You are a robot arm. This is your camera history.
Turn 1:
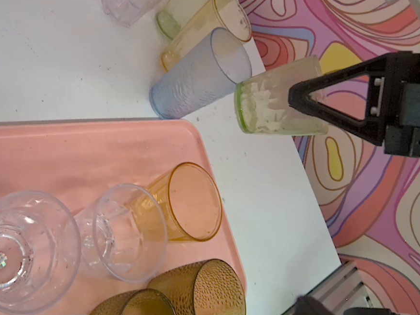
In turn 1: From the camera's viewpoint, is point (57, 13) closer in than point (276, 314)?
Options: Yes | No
Yes

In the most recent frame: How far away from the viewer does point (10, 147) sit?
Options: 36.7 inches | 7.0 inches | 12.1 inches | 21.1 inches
12.1 inches

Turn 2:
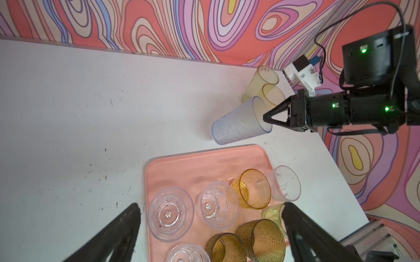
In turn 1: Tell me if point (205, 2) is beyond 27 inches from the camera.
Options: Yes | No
No

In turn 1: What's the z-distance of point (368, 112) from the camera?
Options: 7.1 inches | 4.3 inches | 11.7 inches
11.7 inches

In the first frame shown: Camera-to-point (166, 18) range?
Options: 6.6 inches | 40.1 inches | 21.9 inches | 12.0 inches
21.9 inches

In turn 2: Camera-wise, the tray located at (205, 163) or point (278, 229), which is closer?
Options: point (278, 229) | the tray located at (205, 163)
point (278, 229)

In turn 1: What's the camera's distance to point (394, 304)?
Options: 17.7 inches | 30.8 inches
30.8 inches

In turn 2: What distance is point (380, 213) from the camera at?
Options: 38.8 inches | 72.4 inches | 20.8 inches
20.8 inches

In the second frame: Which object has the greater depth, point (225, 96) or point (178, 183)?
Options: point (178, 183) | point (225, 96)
point (225, 96)

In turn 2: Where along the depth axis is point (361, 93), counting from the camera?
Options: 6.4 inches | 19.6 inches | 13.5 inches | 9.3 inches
9.3 inches

